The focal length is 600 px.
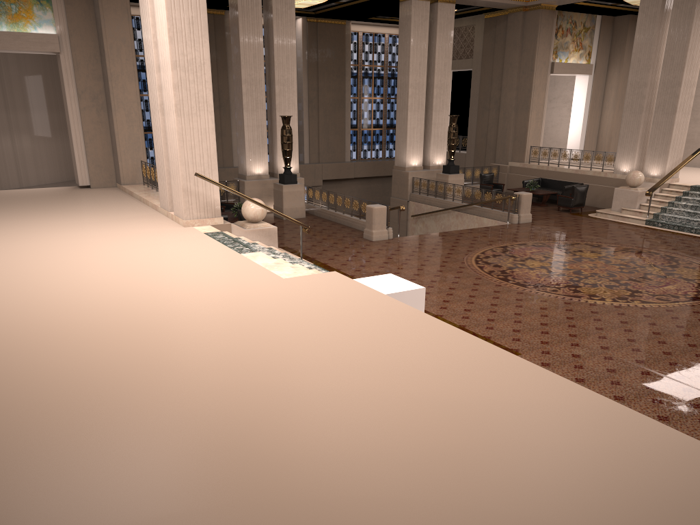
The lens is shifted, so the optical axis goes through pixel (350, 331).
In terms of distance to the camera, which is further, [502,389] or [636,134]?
[636,134]

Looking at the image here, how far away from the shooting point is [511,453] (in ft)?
12.8

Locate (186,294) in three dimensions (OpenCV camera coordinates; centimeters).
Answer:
(-193, -43, 710)

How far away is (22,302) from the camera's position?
679 cm

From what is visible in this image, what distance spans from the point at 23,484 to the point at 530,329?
709cm

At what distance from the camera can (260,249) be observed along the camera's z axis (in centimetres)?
999

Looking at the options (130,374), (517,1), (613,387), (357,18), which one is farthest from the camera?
(357,18)

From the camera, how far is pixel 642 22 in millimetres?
17424

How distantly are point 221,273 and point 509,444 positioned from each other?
5119 mm

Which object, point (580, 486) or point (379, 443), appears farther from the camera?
point (379, 443)

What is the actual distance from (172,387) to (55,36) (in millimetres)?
13445

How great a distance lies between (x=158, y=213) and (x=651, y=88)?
14705 millimetres

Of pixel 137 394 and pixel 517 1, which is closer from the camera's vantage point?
pixel 137 394

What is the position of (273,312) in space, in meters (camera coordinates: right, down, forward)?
(-0.83, -0.20, 6.51)

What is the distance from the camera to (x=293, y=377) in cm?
496

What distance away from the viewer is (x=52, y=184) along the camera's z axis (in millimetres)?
21681

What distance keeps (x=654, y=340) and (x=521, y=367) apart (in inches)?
170

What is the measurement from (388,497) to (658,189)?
17.5 meters

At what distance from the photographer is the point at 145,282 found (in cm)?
758

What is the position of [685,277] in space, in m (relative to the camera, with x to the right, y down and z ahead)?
(6.48, -1.04, 11.62)

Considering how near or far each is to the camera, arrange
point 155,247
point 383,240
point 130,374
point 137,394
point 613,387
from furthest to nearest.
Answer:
point 383,240 > point 155,247 > point 613,387 > point 130,374 > point 137,394

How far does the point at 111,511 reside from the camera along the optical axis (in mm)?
3321

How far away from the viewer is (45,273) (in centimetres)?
797
